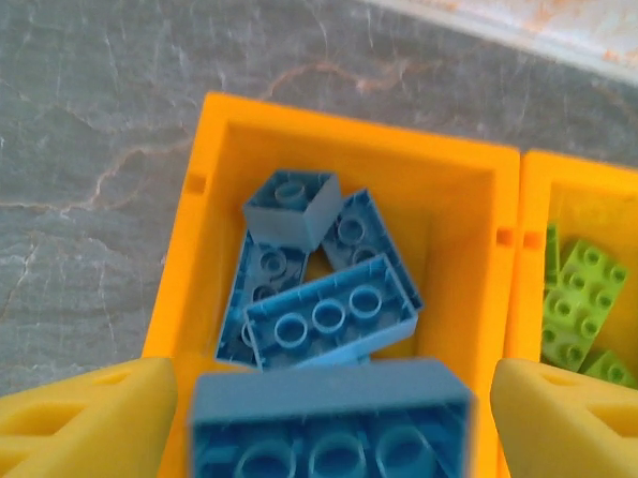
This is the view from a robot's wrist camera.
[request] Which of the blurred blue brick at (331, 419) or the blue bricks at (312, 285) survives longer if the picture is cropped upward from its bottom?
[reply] The blue bricks
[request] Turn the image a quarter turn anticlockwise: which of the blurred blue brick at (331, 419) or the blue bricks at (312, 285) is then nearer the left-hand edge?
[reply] The blue bricks
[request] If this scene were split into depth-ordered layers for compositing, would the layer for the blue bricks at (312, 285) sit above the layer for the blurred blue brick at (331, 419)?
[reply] No
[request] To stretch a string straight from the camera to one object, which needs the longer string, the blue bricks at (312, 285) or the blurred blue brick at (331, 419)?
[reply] The blue bricks
